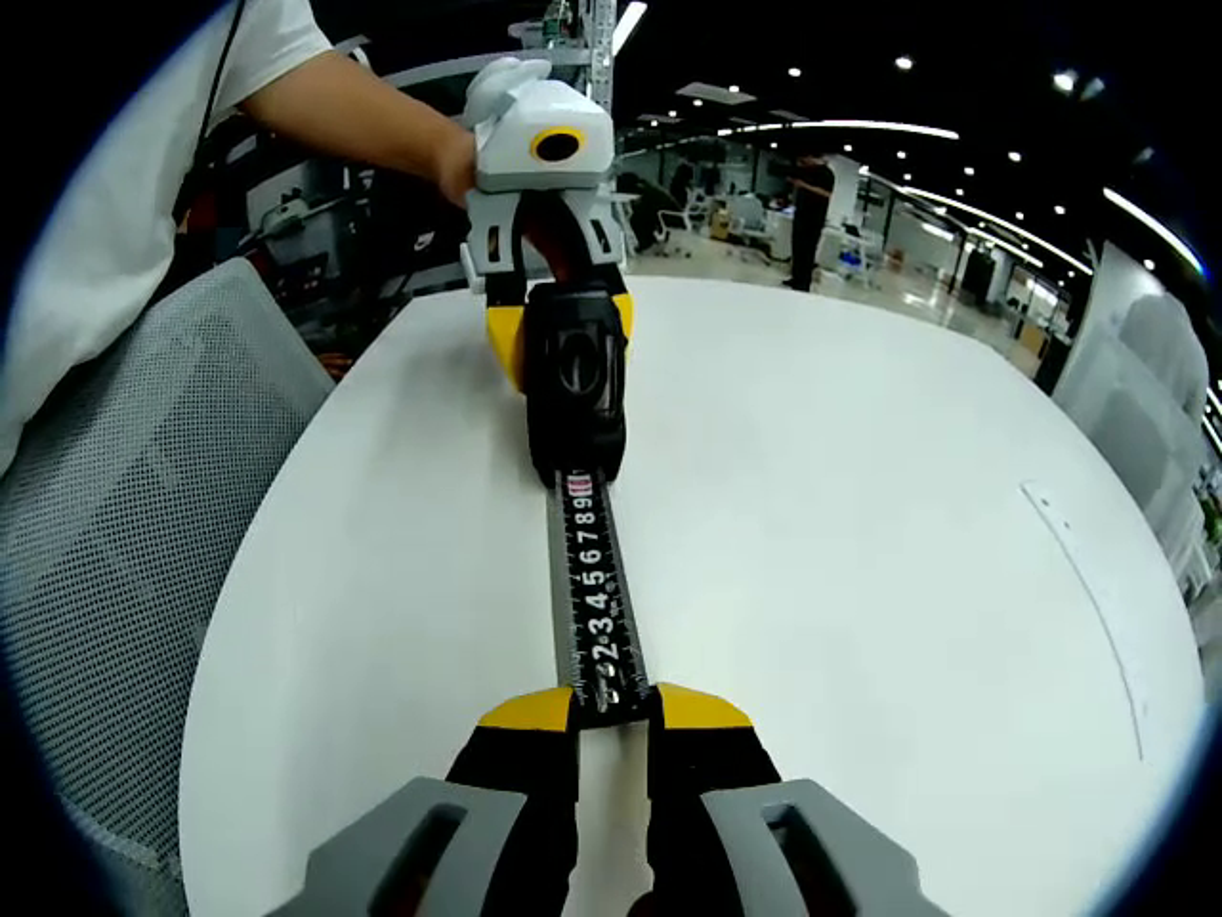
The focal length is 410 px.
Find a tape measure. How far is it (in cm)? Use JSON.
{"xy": [608, 679], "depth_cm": 11.4}
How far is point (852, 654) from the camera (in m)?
0.14
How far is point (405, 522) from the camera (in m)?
0.19
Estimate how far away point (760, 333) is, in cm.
39.2
